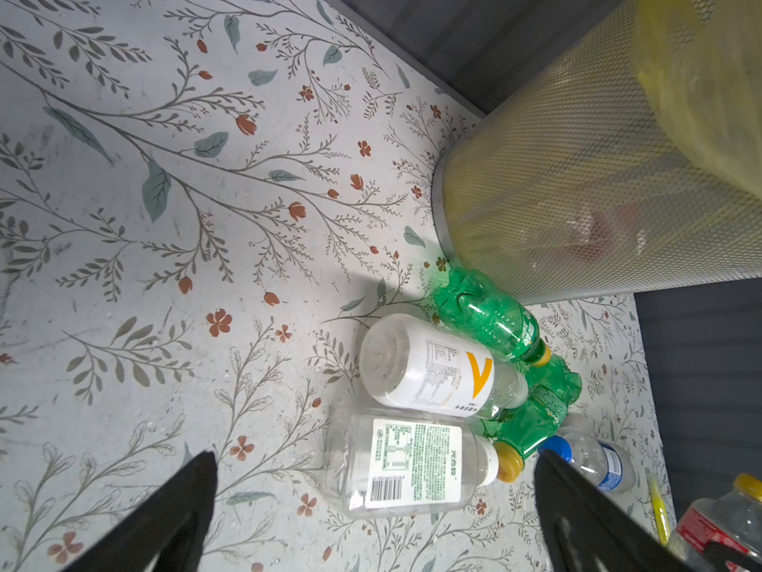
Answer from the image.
1. As the wrist camera sees it, which direction, left or right, takes the gripper away from contact with the white-labelled bottle at (429, 370)?
left
2. Would nudging the white-labelled bottle at (429, 370) a little to the left in the camera's view make the gap between the white-labelled bottle at (429, 370) and the gripper smaller or larger?
smaller
3. If this photo were flipped vertically, would the crushed green bottle at (476, 308) appear on the right or left side of the gripper?
right
